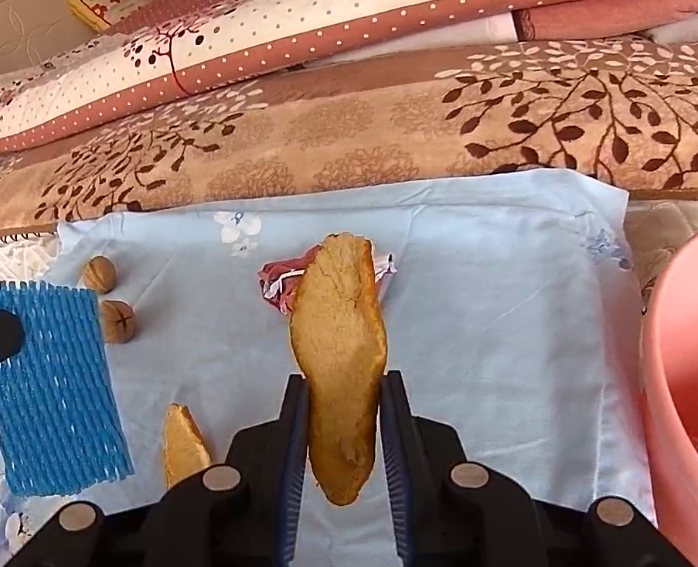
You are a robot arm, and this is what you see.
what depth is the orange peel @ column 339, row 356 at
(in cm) 12.7
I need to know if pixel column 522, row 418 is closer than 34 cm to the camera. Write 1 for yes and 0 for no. 1
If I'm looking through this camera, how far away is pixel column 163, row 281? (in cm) 37.8
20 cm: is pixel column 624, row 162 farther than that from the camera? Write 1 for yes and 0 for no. 1
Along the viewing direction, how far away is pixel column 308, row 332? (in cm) 13.2
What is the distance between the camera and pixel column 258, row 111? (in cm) 56.8
